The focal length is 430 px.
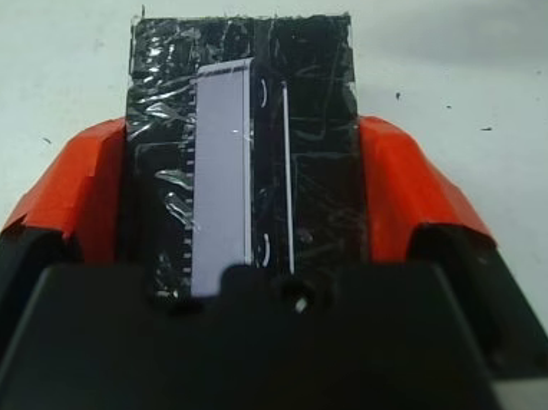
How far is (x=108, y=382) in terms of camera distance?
48 millimetres

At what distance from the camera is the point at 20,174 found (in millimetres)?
136

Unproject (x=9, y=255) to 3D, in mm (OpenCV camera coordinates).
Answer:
(-45, 9, 71)

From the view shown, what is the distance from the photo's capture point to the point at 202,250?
0.100 metres

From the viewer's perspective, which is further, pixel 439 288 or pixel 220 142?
pixel 220 142

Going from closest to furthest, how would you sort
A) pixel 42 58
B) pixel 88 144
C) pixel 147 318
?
pixel 147 318 < pixel 88 144 < pixel 42 58

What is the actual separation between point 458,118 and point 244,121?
0.304 feet

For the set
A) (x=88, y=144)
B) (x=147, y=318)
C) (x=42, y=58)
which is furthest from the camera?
(x=42, y=58)

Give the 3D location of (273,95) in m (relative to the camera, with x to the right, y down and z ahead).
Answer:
(0.000, -0.028, 0.109)

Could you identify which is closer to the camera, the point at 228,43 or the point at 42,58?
the point at 228,43

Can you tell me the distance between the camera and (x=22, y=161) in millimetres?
137

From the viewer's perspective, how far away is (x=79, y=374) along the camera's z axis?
0.158 feet

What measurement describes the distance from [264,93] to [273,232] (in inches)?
1.42

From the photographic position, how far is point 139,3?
165 mm

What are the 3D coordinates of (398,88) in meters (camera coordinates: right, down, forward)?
(0.047, -0.044, 0.164)

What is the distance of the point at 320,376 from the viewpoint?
0.050 meters

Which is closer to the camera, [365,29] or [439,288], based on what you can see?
[439,288]

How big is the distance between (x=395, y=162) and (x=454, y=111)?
7.9cm

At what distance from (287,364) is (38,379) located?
0.028m

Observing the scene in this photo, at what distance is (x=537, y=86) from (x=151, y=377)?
0.180 metres

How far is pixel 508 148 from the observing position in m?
0.159

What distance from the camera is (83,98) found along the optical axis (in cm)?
14.8
